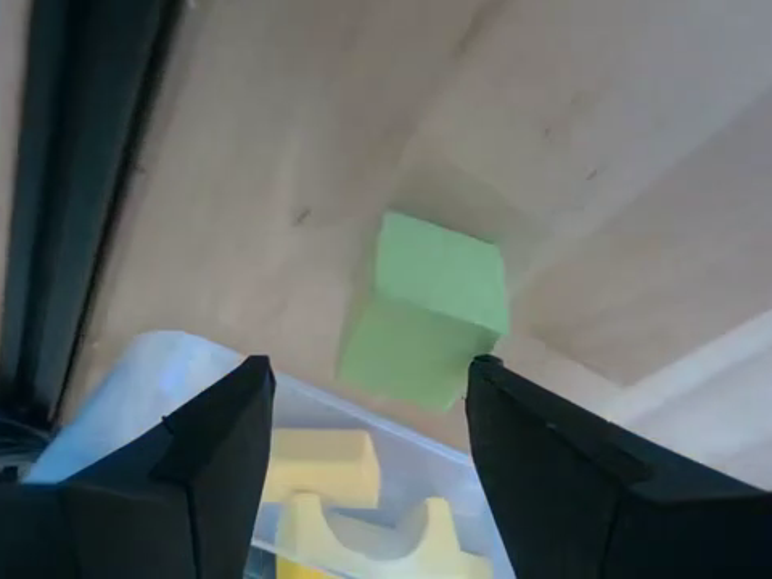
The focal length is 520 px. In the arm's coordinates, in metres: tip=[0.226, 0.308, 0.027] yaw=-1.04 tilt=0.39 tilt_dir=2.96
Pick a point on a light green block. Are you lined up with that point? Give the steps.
Light green block: at (427, 307)
Going straight down, the gripper lands at: (373, 359)
Gap right in the image ≈ 0.010 m
Gap up in the image ≈ 0.017 m
Image right, in the arm's axes = (cos(yaw), sin(yaw)) = (cos(-1.04), sin(-1.04)) = (0.506, -0.862)
Image up, in the arm's axes = (-sin(yaw), cos(yaw)) = (0.862, 0.506)
Move = gap right × image right + gap up × image up = 0.010 × (0.506, -0.862) + 0.017 × (0.862, 0.506) = (0.020, 0.000) m
Goal = tip + move = (0.226, 0.308) + (0.020, 0.000) = (0.246, 0.308) m
Distance to move = √(0.020² + 0.000²) = 0.02000 m
Lined up (within 0.02 m)? 0.02000 ≥ 0.02, so no
